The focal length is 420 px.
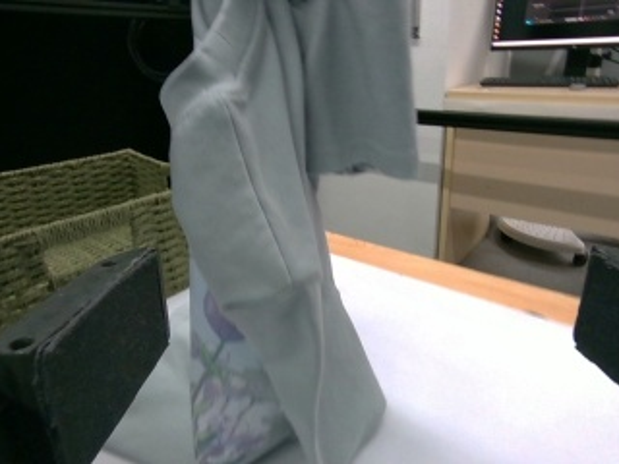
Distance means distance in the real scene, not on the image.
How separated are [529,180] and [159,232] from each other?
1.217m

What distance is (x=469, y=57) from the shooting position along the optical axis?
54.74 inches

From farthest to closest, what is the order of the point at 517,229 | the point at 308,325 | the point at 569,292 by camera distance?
the point at 517,229
the point at 569,292
the point at 308,325

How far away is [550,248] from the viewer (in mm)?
1682

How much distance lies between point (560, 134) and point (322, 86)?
92.3cm

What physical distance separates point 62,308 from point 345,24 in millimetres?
181

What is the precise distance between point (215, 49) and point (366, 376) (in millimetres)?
216

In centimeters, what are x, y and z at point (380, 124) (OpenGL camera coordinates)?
(3.6, 5.4, -21.0)

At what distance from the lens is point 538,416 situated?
0.956 ft

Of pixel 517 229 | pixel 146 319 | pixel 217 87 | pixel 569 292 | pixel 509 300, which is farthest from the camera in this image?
pixel 517 229

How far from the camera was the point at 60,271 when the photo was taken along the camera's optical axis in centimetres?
37.8

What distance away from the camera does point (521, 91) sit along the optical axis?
124.4 centimetres

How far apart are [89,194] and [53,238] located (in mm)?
271

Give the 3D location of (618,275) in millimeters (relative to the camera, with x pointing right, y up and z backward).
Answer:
(58, -8, -76)

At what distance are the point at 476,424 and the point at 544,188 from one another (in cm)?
119.7

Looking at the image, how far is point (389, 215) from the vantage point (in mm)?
1621

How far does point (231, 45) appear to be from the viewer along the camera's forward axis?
181 millimetres

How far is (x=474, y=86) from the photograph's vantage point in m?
1.428

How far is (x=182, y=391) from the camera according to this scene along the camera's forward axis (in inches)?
13.27

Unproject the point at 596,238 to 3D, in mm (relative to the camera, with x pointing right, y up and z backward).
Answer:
(1247, -29, -1747)

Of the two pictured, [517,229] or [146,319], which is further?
[517,229]

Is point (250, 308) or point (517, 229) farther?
point (517, 229)

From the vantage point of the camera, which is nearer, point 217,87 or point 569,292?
point 217,87
